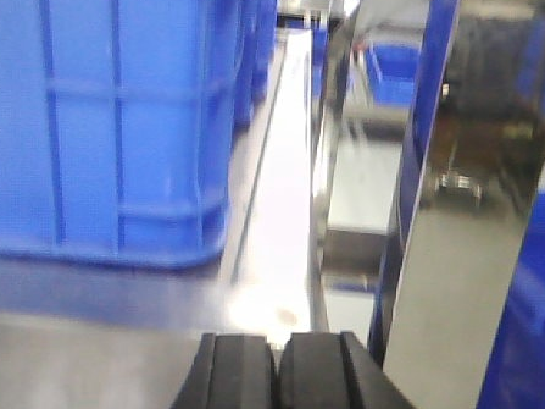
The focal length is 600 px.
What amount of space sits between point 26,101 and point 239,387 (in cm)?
20.4

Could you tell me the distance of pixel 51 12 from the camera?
0.245m

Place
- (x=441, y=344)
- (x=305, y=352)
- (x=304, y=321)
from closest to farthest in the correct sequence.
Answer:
(x=305, y=352) → (x=304, y=321) → (x=441, y=344)

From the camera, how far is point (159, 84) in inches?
10.11

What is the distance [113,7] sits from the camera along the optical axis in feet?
0.800

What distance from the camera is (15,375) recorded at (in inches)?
9.34

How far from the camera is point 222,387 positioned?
0.314 ft

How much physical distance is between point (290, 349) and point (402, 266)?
16.2 centimetres

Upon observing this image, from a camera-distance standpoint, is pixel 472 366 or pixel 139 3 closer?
pixel 139 3

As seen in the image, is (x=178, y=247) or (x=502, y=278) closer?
(x=502, y=278)

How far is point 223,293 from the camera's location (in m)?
0.254

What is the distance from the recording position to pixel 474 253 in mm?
240

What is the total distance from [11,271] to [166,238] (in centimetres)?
6.7

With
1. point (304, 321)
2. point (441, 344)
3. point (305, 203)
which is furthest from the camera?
point (305, 203)

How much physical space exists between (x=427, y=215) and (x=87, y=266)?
153 millimetres

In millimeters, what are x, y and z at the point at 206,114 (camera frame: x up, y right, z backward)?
(40, -29, -266)

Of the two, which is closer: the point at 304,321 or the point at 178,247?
the point at 304,321

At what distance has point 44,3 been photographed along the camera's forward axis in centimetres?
24.2

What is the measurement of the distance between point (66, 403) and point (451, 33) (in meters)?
0.218

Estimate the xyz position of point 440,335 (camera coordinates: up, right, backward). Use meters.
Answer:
(-0.056, 0.072, -0.259)

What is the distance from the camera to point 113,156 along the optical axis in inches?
10.43

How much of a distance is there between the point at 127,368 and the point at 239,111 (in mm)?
256

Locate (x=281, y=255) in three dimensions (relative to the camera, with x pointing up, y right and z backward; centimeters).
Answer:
(-2.4, 0.4, -28.3)
